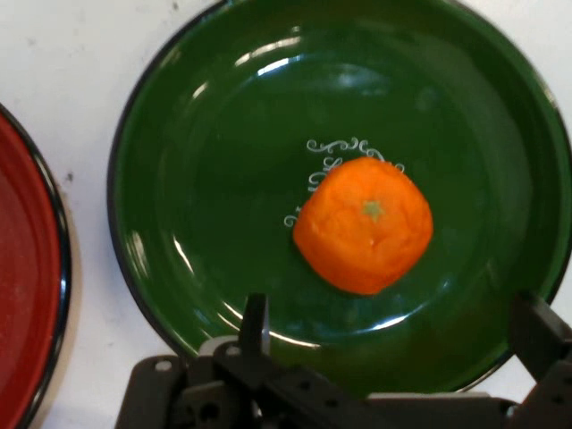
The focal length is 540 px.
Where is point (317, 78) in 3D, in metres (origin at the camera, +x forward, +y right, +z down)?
(0.304, 0.017, -0.076)

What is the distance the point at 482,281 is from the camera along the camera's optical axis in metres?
0.28

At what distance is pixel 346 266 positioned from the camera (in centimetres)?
24.2

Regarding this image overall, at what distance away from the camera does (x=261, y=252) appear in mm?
284

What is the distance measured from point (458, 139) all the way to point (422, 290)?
85 mm

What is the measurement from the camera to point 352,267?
9.48 inches

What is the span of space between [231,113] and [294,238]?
8.1cm

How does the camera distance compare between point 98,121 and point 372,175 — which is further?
point 98,121

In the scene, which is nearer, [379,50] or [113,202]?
[113,202]

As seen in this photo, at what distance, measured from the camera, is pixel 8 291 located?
27.0 centimetres

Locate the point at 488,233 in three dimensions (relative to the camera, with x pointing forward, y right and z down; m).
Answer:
(0.284, 0.105, 0.010)

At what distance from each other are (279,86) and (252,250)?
0.309 ft

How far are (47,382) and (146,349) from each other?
4.8 cm

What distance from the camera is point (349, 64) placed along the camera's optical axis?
0.30 metres

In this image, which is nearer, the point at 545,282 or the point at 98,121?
the point at 545,282

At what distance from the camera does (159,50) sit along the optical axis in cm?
28.0

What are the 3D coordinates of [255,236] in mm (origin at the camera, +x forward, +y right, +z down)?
(285, -17, 12)

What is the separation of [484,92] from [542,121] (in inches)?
1.36

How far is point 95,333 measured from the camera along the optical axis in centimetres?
27.6

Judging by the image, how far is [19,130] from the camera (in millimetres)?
264

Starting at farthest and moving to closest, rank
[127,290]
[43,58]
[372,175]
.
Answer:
[43,58]
[127,290]
[372,175]

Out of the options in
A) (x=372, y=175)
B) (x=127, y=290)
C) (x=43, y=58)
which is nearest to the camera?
(x=372, y=175)

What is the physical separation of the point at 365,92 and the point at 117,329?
183mm
